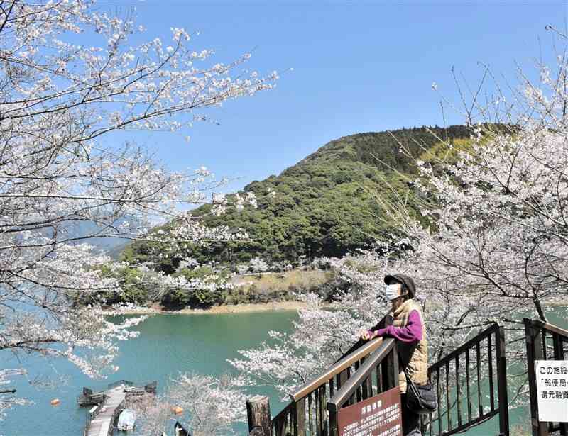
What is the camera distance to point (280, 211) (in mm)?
54156

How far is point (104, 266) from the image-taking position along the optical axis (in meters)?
5.64

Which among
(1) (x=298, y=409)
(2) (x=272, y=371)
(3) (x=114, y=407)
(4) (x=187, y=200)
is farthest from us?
(3) (x=114, y=407)

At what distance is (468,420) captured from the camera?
2.88m

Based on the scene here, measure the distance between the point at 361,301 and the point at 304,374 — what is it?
2.61 m

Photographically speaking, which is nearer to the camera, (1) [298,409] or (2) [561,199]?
(1) [298,409]

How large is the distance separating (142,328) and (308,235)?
2362 centimetres

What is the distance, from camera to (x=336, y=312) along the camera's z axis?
460 inches

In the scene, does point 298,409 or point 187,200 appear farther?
point 187,200

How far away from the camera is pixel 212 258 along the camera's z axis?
5025 cm

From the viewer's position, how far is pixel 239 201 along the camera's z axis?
421 centimetres

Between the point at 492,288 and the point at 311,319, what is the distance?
783 centimetres

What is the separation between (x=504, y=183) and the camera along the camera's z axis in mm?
3496

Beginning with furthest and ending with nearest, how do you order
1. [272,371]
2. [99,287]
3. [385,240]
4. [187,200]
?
1. [272,371]
2. [385,240]
3. [99,287]
4. [187,200]

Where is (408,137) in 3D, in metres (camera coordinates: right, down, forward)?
(1.43, -0.92, 4.72)

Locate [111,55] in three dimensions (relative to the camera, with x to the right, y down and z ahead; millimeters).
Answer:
(-1288, -1216, 3082)

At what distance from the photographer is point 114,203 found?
3.58 m

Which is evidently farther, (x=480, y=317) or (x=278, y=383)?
(x=278, y=383)

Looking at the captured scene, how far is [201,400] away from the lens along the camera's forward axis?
44.2 feet

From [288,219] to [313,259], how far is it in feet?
20.0

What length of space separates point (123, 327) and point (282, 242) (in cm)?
4386

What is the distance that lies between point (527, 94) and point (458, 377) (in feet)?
7.99

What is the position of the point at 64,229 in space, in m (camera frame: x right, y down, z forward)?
(-2.05, 0.11, 3.86)
